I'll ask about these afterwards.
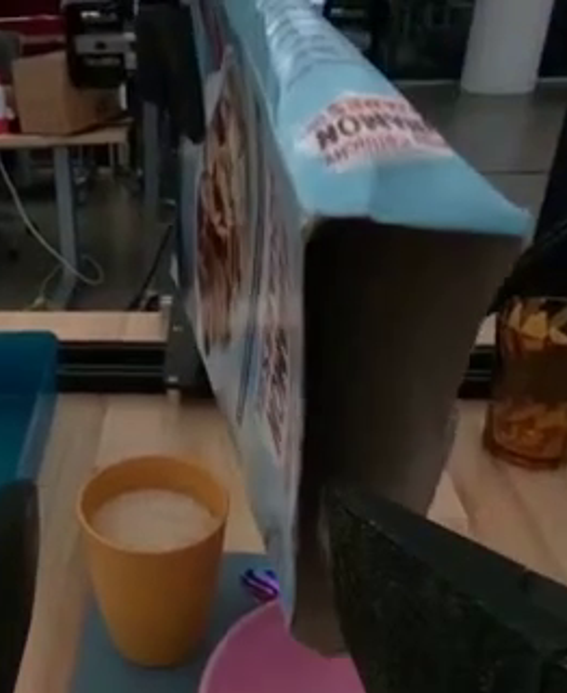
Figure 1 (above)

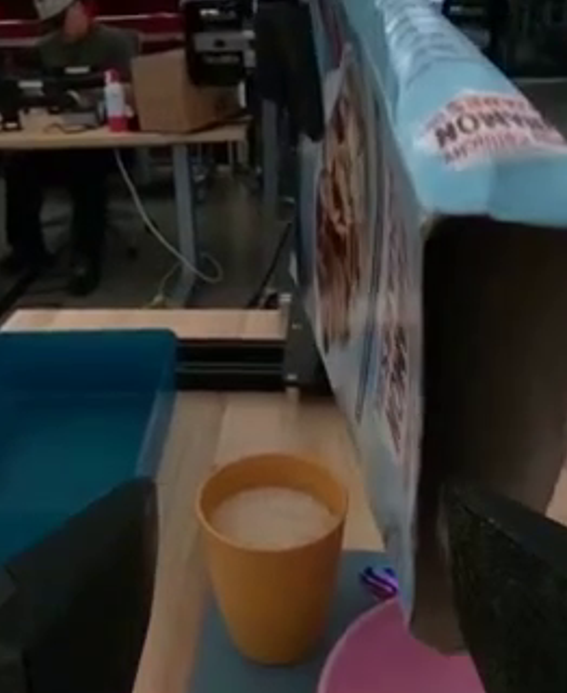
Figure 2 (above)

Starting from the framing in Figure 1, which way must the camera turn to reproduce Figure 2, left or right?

Left

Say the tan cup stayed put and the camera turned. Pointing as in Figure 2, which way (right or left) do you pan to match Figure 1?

Right

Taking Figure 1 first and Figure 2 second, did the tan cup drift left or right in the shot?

Right

